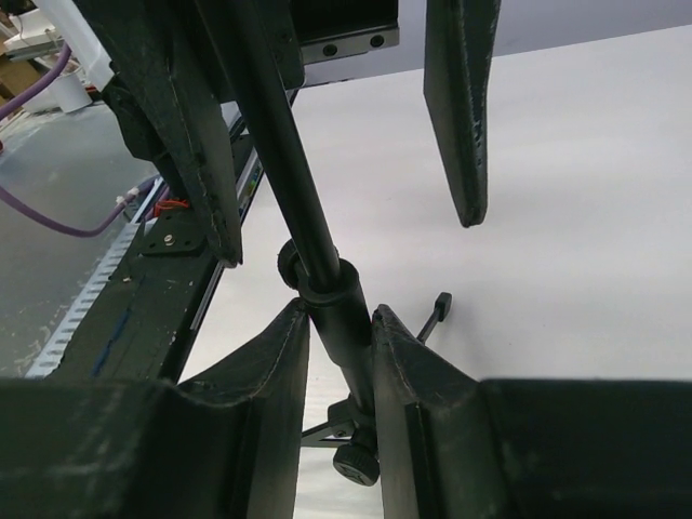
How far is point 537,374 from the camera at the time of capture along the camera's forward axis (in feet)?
0.842

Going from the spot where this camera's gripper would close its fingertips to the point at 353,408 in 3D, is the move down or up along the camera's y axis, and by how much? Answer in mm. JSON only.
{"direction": "down", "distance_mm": 45}

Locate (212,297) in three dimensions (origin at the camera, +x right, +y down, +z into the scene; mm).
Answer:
(-117, 34, 365)

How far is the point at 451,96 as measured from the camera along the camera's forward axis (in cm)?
12.9

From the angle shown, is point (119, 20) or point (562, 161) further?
point (562, 161)

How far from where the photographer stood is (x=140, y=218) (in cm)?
47.0

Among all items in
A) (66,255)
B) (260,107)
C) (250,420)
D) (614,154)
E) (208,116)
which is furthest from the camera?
(66,255)

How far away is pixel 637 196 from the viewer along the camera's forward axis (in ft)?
1.093

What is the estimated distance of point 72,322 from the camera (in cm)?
37.8

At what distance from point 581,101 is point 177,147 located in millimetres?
444

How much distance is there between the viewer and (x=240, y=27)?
0.079 m

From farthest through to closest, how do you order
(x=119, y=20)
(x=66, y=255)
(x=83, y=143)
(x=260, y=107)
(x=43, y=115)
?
(x=43, y=115)
(x=83, y=143)
(x=66, y=255)
(x=119, y=20)
(x=260, y=107)

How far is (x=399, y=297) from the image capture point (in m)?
0.320

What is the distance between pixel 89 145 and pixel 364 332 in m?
0.666

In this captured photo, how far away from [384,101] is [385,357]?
488mm

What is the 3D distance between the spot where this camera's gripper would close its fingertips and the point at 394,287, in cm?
18.2

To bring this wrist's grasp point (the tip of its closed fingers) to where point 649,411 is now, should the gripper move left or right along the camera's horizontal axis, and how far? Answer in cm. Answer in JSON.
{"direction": "right", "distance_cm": 2.6}

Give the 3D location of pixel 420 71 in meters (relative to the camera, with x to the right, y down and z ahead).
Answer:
(0.097, -0.250, 0.564)

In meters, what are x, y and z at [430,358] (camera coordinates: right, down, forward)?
(0.018, 0.022, 0.093)

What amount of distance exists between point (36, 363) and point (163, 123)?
0.334 meters

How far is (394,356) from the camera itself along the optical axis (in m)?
0.093

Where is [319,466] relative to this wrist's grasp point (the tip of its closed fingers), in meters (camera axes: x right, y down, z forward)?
(-0.014, 0.105, 0.099)

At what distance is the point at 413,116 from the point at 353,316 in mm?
409

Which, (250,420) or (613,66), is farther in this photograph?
(613,66)

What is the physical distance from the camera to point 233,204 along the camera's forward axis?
6.00 inches

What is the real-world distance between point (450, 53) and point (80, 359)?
361 mm

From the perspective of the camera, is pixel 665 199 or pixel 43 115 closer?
pixel 665 199
